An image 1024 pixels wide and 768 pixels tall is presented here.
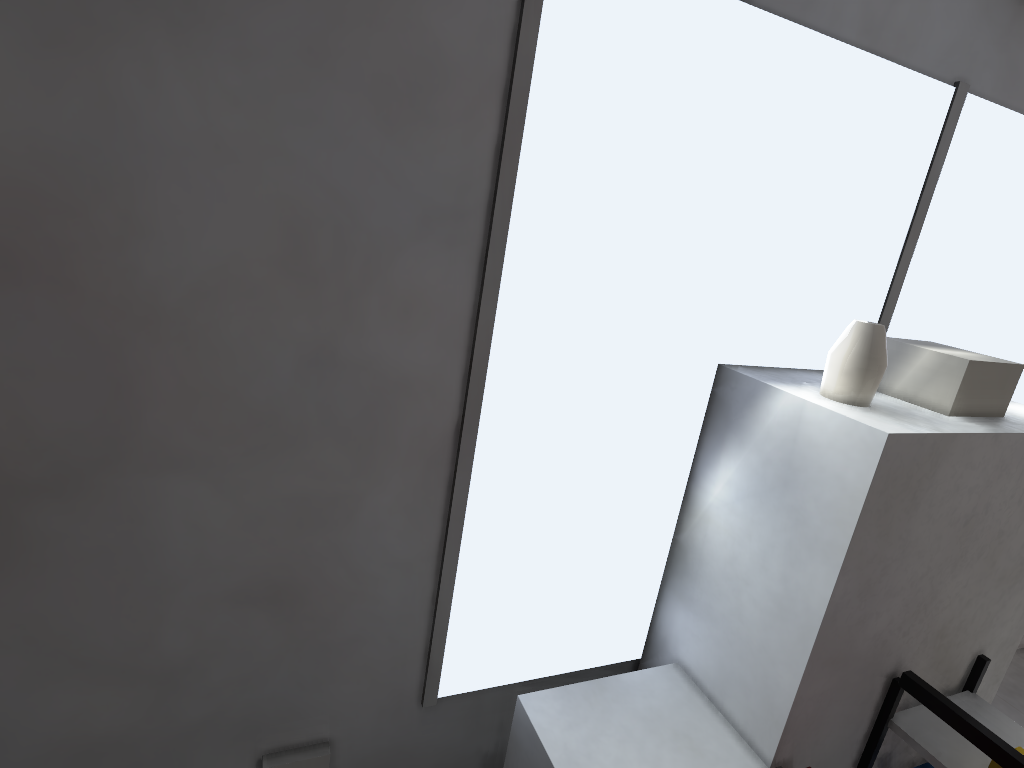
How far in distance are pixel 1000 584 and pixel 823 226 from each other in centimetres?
135.7

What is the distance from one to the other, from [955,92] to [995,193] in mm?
517

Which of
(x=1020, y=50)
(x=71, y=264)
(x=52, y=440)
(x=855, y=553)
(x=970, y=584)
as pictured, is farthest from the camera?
(x=1020, y=50)

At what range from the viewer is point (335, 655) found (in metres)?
1.829

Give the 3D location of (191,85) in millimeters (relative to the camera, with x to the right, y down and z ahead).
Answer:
(-678, -632, 1245)

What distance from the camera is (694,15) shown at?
1.618 meters

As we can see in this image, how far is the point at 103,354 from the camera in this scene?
133.6 cm

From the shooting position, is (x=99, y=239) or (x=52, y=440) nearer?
(x=99, y=239)

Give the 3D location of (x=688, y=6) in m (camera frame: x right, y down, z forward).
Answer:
(0.481, -1.029, 1.603)

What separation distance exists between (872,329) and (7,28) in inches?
84.06

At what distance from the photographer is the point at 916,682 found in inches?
71.56

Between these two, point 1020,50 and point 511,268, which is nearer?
point 511,268

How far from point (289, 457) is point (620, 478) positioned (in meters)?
1.086

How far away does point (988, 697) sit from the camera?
89.01 inches

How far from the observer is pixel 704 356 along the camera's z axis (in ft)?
6.613

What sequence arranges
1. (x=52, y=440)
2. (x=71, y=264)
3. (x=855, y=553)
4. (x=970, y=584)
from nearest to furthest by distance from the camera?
(x=71, y=264) → (x=52, y=440) → (x=855, y=553) → (x=970, y=584)

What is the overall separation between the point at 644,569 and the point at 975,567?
1.050 meters

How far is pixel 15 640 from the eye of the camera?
1.454 m

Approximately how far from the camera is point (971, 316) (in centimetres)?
252.5

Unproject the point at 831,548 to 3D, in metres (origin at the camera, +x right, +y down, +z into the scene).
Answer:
(0.881, 0.454, 1.623)

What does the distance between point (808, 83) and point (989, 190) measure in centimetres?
108.6

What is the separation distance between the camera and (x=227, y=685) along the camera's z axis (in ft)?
5.635

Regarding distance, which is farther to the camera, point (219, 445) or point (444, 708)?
point (444, 708)
